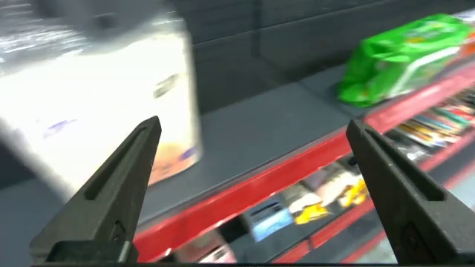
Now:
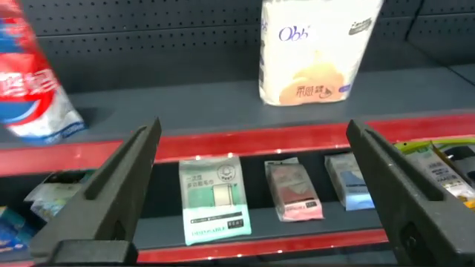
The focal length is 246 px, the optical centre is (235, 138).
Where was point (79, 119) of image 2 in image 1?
out of view
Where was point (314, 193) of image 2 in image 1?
[221, 237]
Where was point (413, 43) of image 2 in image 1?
[263, 58]
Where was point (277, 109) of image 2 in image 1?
hidden
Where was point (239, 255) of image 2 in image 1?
out of view
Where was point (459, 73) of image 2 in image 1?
[307, 88]
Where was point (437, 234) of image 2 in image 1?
on the gripper
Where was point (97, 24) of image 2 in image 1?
out of view
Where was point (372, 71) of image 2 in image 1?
[225, 107]
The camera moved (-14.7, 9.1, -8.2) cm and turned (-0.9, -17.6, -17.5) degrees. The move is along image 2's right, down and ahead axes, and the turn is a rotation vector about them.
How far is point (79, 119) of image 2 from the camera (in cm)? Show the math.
In image 1: out of view, so can't triangulate
Estimated depth ≈ 38.3 cm
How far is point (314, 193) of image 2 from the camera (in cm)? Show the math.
In image 1: (221, 237)
Lens distortion: small
With the camera's turn undone = (221, 237) rotated by (0.9, 17.6, 17.5) degrees = (267, 236)
Shift in x = 267 − 314 = -47 px
Pixels from centre = 267 − 235 = 32 px
Depth = (focal length × move right − pixels from centre × move ahead) ÷ shift = (246 × (-14.7) − 32 × (-8.2)) ÷ (-47) = (-3616.2 − (-262.4)) ÷ (-47) = -3353.8 ÷ (-47) = 71.4 cm
